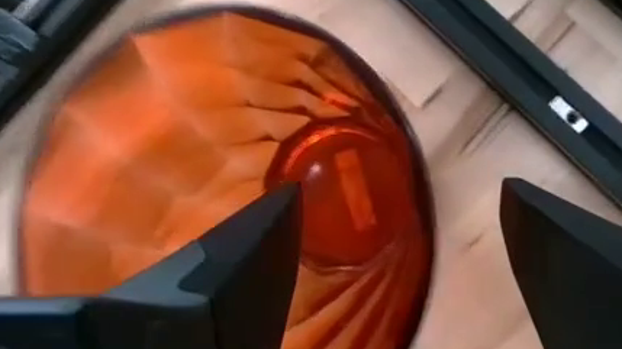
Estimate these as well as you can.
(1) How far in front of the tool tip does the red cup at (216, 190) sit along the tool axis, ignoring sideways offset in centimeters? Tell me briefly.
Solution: About 9.2 cm.
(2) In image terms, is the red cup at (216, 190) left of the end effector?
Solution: yep
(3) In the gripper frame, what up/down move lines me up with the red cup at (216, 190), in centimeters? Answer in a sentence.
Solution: Move the gripper 5.0 cm down.
